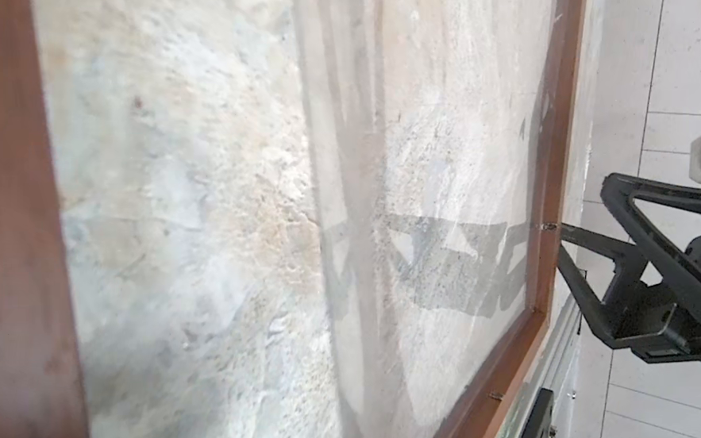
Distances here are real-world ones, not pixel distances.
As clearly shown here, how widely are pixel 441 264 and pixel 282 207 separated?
0.108 meters

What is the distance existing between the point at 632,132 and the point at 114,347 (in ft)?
1.921

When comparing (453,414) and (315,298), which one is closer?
(315,298)

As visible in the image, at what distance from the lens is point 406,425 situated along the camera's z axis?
199mm

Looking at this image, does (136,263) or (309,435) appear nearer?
(136,263)

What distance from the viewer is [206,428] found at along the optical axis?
0.103 metres

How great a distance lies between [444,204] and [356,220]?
6.8 centimetres

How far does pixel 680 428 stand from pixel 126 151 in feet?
2.339

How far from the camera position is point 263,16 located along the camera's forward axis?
9.9 cm

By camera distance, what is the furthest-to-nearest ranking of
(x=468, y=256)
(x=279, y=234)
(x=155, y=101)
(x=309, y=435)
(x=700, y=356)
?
1. (x=700, y=356)
2. (x=468, y=256)
3. (x=309, y=435)
4. (x=279, y=234)
5. (x=155, y=101)

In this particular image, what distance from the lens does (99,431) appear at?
3.23 inches

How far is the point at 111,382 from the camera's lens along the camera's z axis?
0.083 m

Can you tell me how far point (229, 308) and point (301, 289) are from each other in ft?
0.075

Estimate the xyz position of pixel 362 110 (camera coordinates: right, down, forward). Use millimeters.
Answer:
(3, -26, 134)

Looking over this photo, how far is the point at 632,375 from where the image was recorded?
620mm

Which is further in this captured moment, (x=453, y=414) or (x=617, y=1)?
(x=617, y=1)

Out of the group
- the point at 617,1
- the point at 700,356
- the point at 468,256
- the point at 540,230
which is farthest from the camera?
the point at 617,1

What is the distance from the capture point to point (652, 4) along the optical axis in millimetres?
512

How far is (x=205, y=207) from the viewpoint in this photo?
94 mm

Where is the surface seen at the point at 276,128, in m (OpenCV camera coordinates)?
(-0.015, -0.017, 0.107)

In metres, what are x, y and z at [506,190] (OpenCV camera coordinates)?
(0.080, -0.013, 0.272)

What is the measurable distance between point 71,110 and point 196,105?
0.022 meters

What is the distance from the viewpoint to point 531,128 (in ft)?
0.976
